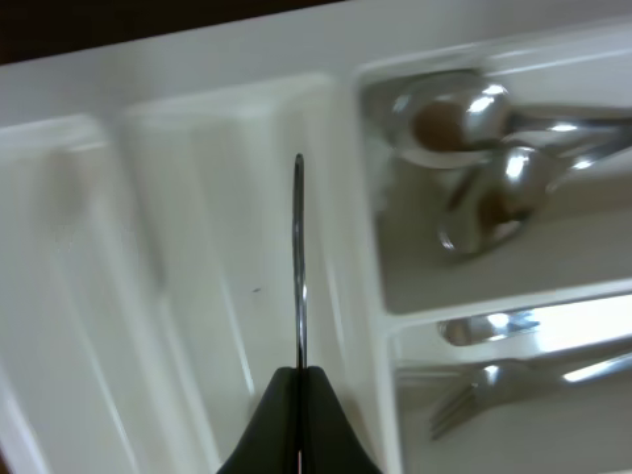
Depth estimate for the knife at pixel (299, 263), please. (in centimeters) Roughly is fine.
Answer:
about 21 cm
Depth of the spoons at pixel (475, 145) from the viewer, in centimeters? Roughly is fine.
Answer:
about 18 cm
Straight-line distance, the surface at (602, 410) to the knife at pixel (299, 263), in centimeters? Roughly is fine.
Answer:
about 18 cm
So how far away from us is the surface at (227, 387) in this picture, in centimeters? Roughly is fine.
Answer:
about 24 cm
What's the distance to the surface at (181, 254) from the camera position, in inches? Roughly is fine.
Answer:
about 8 in
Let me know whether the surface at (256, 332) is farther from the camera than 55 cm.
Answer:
no
